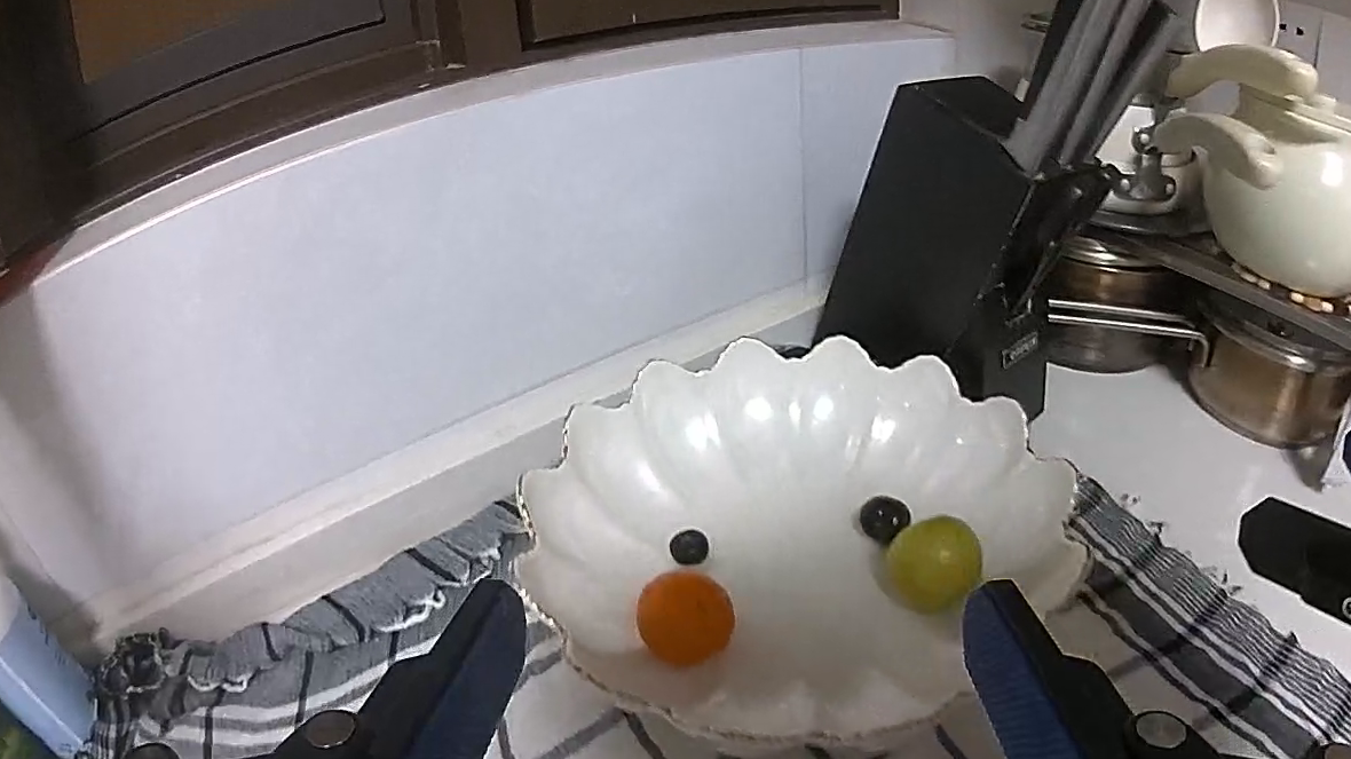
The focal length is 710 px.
Determine the physical width of the orange fruit seen at (685, 609). Tell me briefly.
Answer:
The real width of the orange fruit seen at (685, 609) is roughly 4.5 cm.
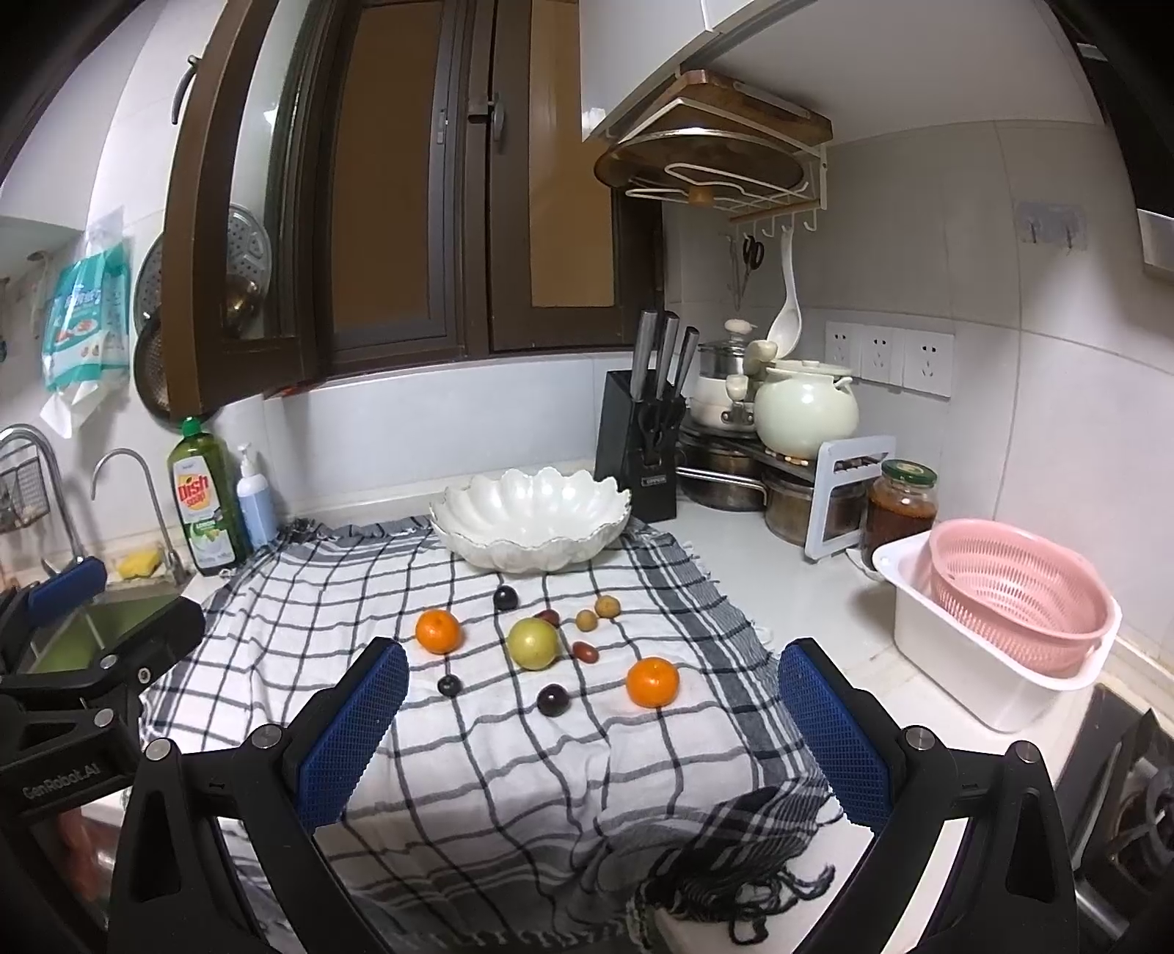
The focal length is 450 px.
Determine the physical width of the green apple. Tell me briefly.
Answer:
The real width of the green apple is roughly 4.7 cm.
